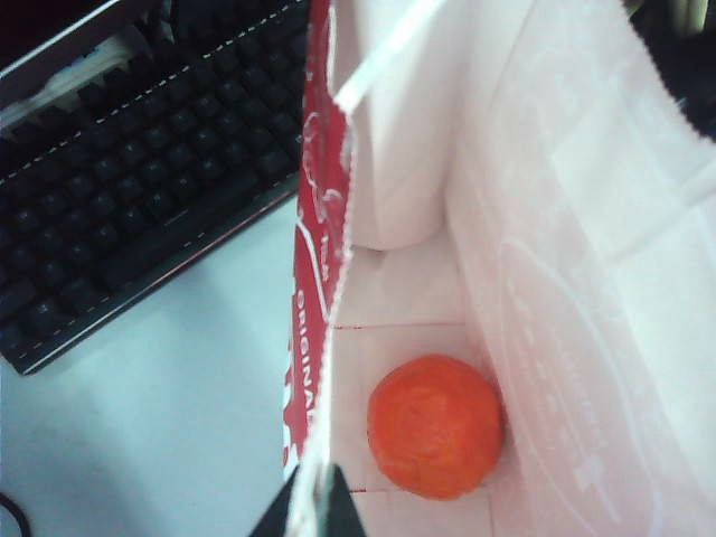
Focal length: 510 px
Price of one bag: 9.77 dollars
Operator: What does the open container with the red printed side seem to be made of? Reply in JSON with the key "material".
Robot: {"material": "paper"}
Operator: Please report the distance between the lens and pixel x=30, y=271. Use centimetres. Answer in JSON.
Robot: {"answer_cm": 32.2}
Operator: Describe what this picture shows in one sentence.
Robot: A round orange object sits at the bottom of an open red and white bag, with a black keyboard lying on a pale surface beside it.
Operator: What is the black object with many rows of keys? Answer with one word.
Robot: Keyboard
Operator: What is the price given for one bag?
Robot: The price given for one bag is 9.77 dollars.
